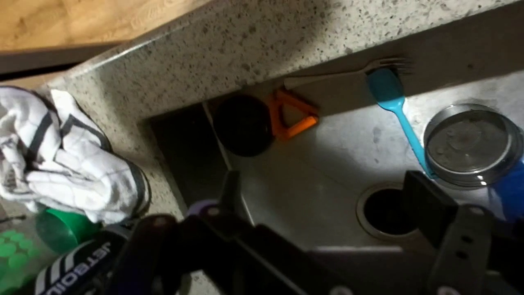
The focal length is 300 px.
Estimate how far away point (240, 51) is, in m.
0.311
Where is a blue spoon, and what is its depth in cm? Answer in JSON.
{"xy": [385, 85], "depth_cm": 41.4}
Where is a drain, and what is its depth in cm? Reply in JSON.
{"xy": [386, 222], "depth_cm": 50.2}
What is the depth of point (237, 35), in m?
0.306
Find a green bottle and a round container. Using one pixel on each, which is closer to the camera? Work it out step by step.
Green bottle: at (46, 236), depth ≈ 43.9 cm
Round container: at (473, 144), depth ≈ 39.8 cm
Depths: 39.8 < 43.9
Closer: round container
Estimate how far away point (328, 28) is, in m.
0.275
